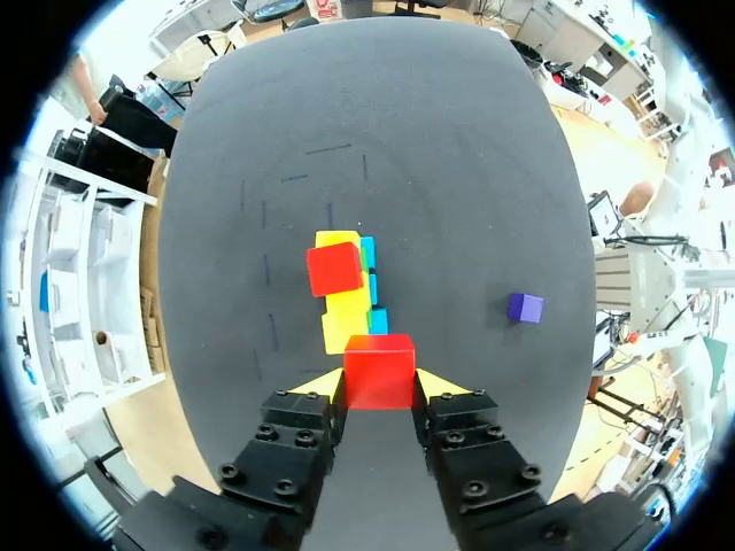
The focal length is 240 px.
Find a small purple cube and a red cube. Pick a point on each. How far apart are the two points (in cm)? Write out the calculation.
Small purple cube: at (526, 307), depth: about 23.1 cm
Red cube: at (333, 264), depth: about 14.5 cm
Difference in the image plane: about 19.5 cm
Depth difference = 23.1 - 14.5 = 8.6 cm
Straight-line distance = sqrt(difference in the image plane^2 + depth difference^2) = sqrt(19.5^2 + 8.6^2) = 21.3 cm
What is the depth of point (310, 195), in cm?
26.5
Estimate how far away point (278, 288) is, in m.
0.26
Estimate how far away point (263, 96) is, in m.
0.27
